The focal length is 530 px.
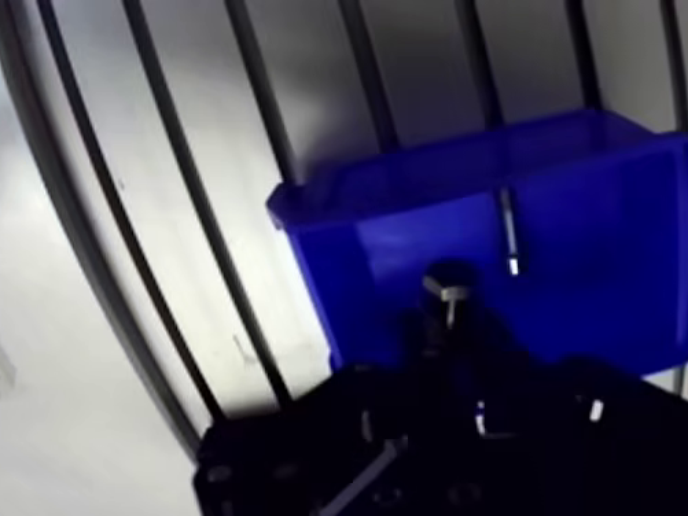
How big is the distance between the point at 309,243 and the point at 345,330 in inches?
1.85

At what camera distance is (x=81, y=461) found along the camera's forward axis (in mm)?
352

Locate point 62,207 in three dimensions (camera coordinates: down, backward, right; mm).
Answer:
(-28, -260, -155)

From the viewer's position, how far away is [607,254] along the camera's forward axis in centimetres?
24.9

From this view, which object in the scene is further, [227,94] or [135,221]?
[135,221]

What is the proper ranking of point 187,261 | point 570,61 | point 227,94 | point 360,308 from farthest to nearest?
point 187,261, point 360,308, point 227,94, point 570,61

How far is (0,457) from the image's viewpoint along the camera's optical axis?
369 mm

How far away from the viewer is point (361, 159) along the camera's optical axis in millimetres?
244

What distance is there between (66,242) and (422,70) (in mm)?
209

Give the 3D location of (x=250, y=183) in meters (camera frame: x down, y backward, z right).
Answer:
(-0.037, -0.255, -0.046)

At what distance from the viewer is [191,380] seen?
12.49 inches

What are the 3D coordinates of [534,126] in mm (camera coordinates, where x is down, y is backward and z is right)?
(-58, -218, 84)

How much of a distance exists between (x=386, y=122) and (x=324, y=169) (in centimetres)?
3.7

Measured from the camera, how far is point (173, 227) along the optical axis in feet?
0.887

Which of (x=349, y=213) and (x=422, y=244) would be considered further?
(x=422, y=244)

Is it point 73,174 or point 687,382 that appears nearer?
point 73,174

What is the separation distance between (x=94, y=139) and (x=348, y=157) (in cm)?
13.8

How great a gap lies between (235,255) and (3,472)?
341mm

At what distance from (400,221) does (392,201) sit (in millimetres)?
71

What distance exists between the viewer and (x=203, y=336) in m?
0.299

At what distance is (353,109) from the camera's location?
0.773 feet

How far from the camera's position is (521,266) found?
0.247 meters

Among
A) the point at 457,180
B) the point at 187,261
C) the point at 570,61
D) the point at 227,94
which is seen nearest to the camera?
the point at 457,180
